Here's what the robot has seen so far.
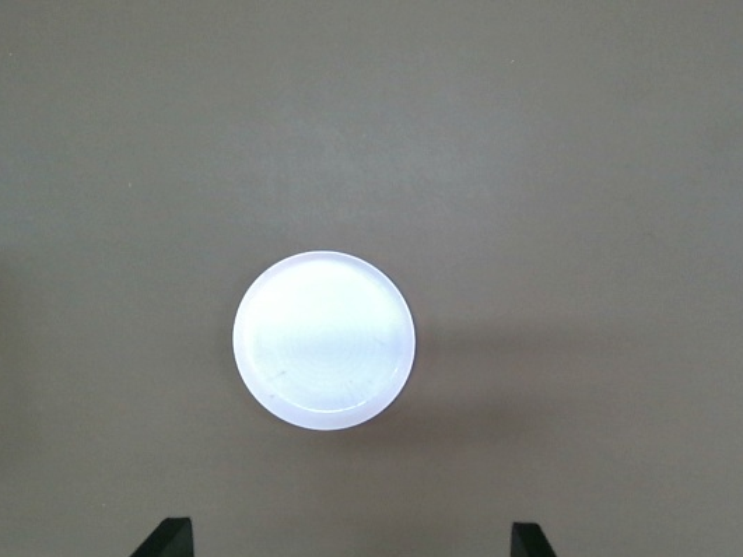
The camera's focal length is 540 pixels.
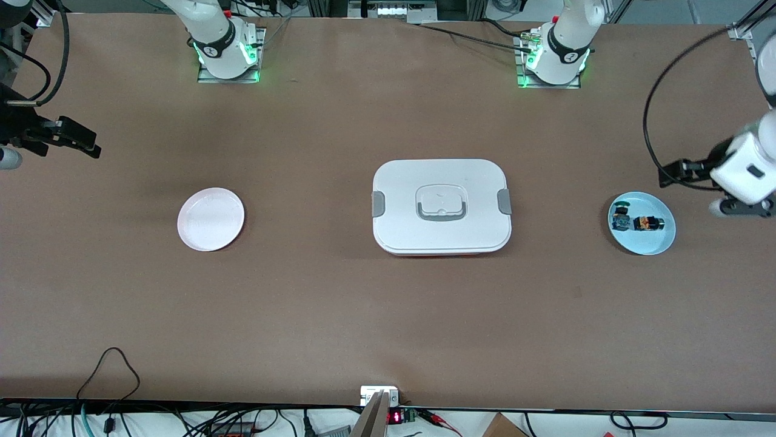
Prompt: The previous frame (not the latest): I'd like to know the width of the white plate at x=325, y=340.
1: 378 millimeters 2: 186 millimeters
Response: 2: 186 millimeters

